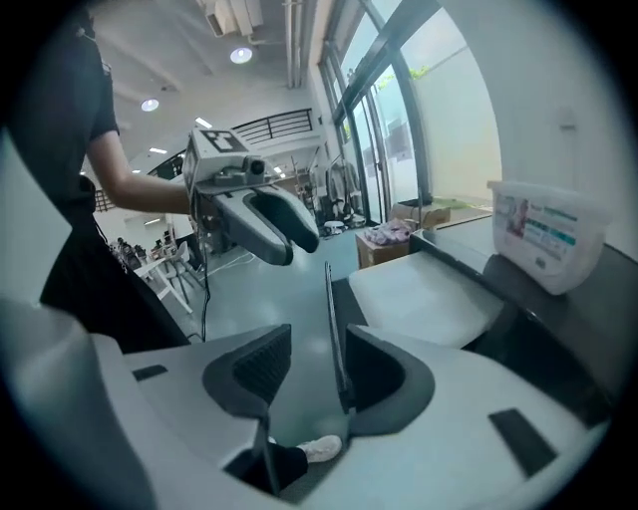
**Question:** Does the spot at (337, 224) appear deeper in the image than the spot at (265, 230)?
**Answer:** Yes.

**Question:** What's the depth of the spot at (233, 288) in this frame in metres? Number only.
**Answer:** 1.79

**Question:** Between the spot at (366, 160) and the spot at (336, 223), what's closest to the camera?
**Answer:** spot at (366, 160)

